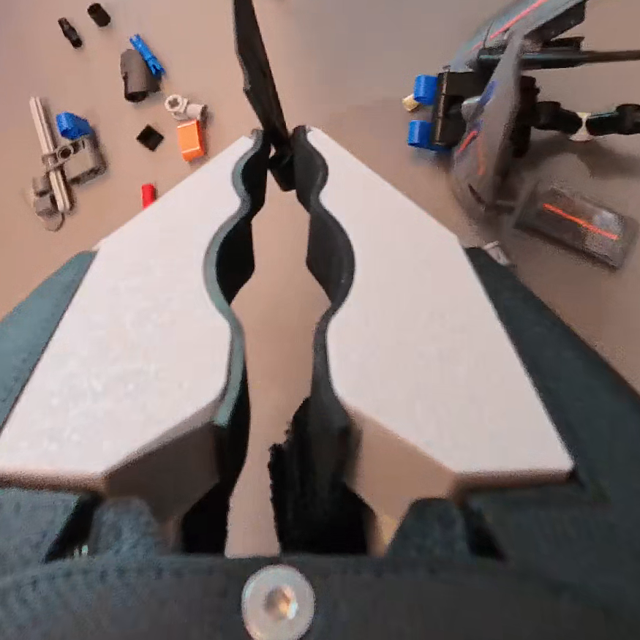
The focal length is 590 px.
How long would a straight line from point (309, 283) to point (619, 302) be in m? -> about 0.096 m
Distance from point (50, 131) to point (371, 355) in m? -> about 0.213 m
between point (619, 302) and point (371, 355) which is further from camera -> point (619, 302)
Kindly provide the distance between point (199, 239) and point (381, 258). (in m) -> about 0.030 m
